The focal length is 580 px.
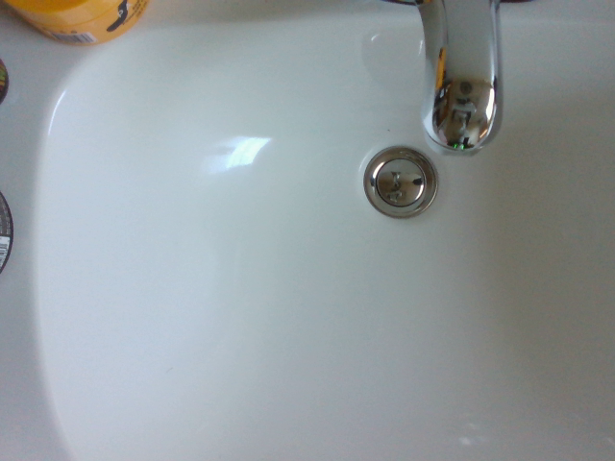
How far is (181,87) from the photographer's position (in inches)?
11.74

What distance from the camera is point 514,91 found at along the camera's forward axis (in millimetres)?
297

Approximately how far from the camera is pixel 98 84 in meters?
0.298

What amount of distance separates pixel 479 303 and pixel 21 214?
0.780 feet

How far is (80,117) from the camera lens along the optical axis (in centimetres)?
29.8

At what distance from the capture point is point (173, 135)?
0.301m

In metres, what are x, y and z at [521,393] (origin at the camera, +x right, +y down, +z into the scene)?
(0.108, 0.086, 0.300)

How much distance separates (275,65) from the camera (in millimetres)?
298

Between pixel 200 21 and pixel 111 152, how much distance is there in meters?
0.080

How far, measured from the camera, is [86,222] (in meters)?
0.298

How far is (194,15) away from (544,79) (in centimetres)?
18.0

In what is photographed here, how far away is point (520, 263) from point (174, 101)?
197 millimetres

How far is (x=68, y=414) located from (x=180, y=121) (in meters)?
0.157

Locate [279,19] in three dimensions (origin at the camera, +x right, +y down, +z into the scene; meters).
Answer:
(-0.015, -0.105, 0.298)

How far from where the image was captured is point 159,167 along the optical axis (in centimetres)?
30.2

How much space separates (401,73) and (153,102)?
0.126 m

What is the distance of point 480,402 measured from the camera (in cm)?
29.9

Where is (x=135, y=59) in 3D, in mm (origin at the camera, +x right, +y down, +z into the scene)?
(-88, -84, 298)
